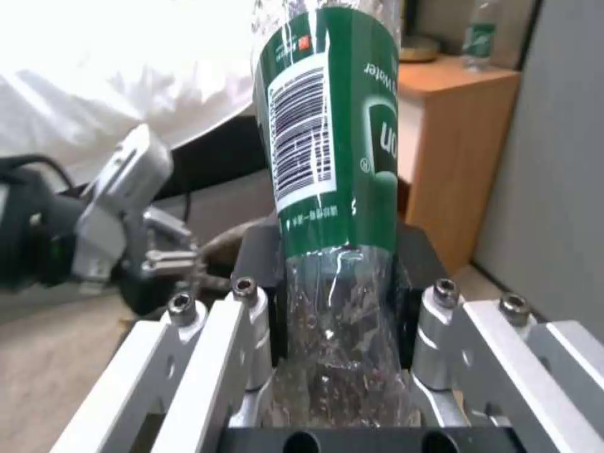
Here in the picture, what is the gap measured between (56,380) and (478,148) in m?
1.012

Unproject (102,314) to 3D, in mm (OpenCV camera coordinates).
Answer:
(-507, 167, 778)

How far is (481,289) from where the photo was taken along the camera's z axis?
88.5 centimetres

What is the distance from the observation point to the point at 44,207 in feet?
0.750

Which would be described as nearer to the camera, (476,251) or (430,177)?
(430,177)

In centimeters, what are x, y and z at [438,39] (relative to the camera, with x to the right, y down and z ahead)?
(39.5, -40.5, 88.3)

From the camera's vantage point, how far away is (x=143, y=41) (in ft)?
2.066

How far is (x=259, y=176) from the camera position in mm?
896

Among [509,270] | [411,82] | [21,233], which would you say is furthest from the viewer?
[509,270]

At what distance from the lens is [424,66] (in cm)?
71.3

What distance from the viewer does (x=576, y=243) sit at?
2.262 feet

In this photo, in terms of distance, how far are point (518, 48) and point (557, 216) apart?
0.307 meters

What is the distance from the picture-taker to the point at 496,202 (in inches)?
33.00

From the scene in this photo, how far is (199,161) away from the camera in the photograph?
31.22 inches

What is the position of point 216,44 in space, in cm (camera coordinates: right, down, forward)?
(-18.8, -29.9, 67.5)

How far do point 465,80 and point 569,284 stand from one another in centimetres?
45.4

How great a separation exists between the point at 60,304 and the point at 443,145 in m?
0.955

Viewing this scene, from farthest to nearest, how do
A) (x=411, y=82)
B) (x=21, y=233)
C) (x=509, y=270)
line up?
(x=509, y=270) → (x=411, y=82) → (x=21, y=233)

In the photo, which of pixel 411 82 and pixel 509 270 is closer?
pixel 411 82

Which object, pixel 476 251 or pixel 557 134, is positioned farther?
pixel 476 251

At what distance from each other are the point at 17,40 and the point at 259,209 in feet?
1.871

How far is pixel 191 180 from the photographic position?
0.802 m

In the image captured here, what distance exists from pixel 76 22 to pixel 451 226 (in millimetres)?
883
